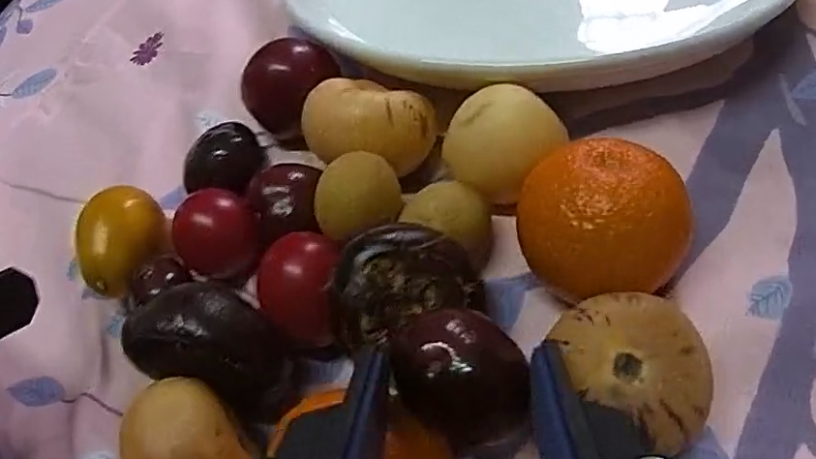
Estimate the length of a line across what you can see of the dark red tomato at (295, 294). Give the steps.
Physical size ≈ 3.1 cm
Edge pixels: (294, 341), (298, 233)
Size in the image = √((298 - 294)² + (341 - 233)²) = 108 px
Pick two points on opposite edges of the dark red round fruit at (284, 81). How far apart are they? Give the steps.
Physical size ≈ 3.6 cm
Edge pixels: (257, 119), (313, 42)
Size in the image = √((313 - 257)² + (119 - 42)²) = 95 px
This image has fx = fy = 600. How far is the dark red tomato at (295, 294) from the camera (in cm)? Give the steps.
Depth = focal length · physical size / size in the image = 600 · 3.1 / 108 = 17.2 cm
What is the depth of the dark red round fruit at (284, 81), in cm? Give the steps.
Depth = focal length · physical size / size in the image = 600 · 3.6 / 95 = 22.7 cm
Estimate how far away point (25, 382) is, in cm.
17.5
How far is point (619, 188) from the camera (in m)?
0.143
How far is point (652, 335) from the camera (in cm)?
12.3
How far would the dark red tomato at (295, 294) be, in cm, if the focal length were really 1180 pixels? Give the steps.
Depth = focal length · physical size / size in the image = 1180 · 3.1 / 108 = 33.9 cm
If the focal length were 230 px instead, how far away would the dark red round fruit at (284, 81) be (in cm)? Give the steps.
Depth = focal length · physical size / size in the image = 230 · 3.6 / 95 = 8.7 cm
